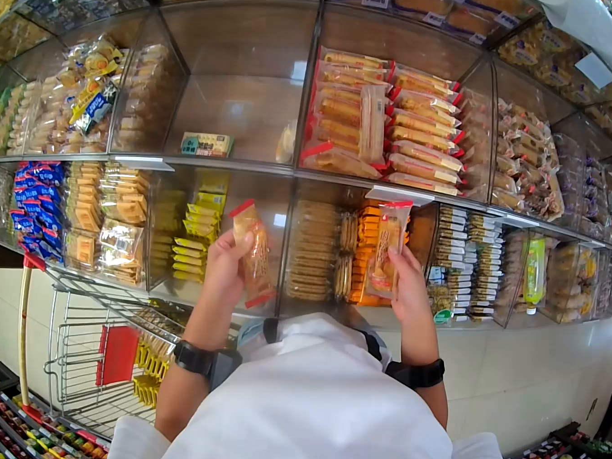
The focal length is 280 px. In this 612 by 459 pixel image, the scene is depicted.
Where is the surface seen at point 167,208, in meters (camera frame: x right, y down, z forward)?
(-0.353, -0.056, 0.645)

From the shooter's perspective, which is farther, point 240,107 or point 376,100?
point 240,107

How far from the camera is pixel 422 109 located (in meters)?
0.440

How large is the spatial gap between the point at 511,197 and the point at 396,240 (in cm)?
25.5

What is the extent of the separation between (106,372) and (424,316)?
91.2cm

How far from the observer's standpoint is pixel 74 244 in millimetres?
530

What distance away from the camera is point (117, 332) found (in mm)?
672

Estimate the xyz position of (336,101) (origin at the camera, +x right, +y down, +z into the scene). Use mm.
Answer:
(52, -216, 435)

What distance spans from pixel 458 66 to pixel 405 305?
48.6 cm

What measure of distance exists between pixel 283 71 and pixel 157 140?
12.16 inches

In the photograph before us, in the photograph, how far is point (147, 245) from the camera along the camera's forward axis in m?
0.538

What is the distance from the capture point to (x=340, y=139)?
1.589 ft

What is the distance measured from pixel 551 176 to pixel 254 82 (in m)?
0.704

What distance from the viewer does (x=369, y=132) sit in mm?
431

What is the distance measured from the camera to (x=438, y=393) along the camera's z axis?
0.331m

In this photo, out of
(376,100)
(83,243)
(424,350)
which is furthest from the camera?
(83,243)

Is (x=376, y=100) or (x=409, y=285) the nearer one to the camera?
(x=409, y=285)

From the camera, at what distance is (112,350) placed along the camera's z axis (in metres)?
0.658

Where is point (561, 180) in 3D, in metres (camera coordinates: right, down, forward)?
(0.594, -0.120, 0.434)

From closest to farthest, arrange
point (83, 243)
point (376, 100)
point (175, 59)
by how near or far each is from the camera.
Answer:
point (376, 100) < point (175, 59) < point (83, 243)

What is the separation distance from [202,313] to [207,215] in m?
0.399

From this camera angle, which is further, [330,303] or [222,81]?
[330,303]

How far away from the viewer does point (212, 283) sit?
1.139 feet
